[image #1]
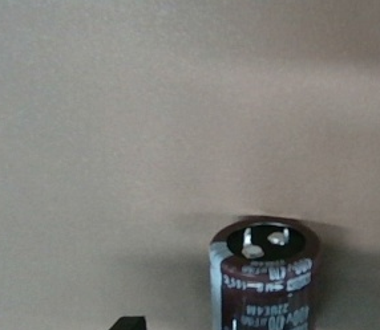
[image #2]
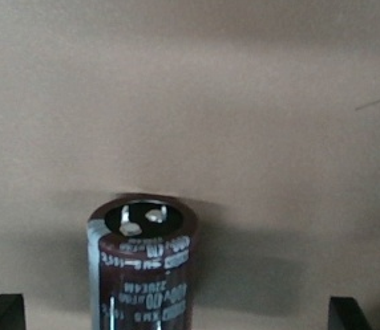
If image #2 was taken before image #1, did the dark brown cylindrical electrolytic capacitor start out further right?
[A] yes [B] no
B
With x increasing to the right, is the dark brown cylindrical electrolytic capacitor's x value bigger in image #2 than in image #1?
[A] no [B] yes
A
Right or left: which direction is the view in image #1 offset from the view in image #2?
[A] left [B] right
A
